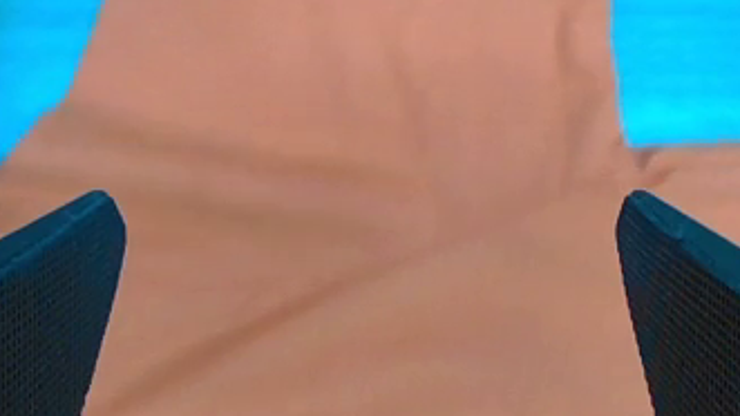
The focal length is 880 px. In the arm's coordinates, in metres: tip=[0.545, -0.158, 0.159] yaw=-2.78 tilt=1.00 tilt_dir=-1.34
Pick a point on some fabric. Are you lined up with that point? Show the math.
Fabric: at (367, 403)
Going straight down, the gripper lands at: (301, 204)
Gap right in the picture ≈ 0.022 m
Gap up in the picture ≈ -0.063 m
Picture right, in the arm's axes = (cos(yaw), sin(yaw)) = (cos(-2.78), sin(-2.78)) = (-0.935, -0.354)
Picture up, in the arm's axes = (-sin(yaw), cos(yaw)) = (0.354, -0.935)
Move = gap right × picture right + gap up × picture up = 0.022 × (-0.935, -0.354) + (-0.063) × (0.354, -0.935) = (-0.043, 0.051) m
Goal = tip + move = (0.545, -0.158) + (-0.043, 0.051) = (0.502, -0.107) m
Length of the move = √((-0.043)² + 0.051²) = 0.067 m
Lined up (within 0.02 m)? 0.067 ≥ 0.02, so no
